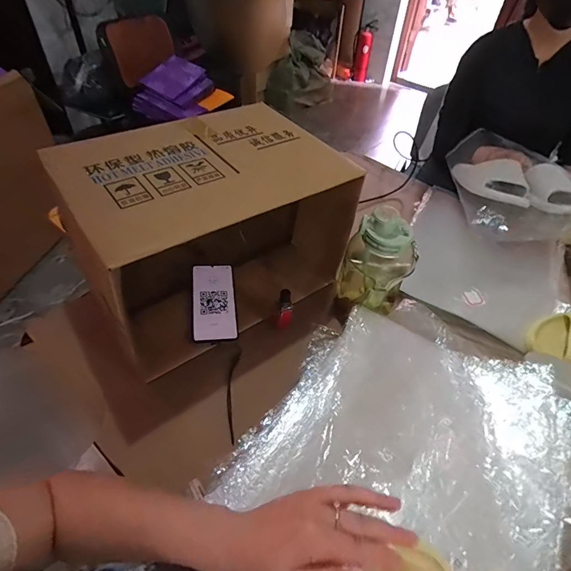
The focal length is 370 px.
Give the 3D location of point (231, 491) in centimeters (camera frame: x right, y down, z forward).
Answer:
(-6.5, 24.5, 44.0)

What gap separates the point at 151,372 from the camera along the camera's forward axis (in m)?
0.564

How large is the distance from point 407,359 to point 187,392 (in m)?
0.330

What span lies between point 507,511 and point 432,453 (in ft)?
0.313

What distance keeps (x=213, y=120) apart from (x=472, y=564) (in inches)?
28.33

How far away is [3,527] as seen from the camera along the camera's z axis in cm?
29.2

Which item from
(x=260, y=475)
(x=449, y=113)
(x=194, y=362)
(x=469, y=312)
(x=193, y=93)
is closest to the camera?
(x=260, y=475)

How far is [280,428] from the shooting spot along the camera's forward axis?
490 millimetres

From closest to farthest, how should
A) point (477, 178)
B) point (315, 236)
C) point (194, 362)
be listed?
point (194, 362)
point (315, 236)
point (477, 178)

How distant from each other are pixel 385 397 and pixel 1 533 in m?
0.423

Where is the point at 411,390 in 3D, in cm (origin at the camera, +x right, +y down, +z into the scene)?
(17.8, 14.8, 52.0)

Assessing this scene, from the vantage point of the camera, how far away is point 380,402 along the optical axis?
1.647 ft

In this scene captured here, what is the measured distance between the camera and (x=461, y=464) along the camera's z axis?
0.460 m

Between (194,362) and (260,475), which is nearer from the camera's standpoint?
(260,475)

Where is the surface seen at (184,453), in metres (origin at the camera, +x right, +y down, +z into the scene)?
(-0.155, 0.258, 0.567)

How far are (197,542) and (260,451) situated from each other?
0.159 m

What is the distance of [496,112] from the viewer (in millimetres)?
1018

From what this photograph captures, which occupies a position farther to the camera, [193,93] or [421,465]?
[193,93]

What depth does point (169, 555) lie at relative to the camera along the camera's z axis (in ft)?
1.050

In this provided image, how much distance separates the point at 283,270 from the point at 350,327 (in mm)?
244

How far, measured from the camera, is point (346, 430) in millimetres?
464

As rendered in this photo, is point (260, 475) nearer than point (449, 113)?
Yes

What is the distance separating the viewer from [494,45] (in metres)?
0.938
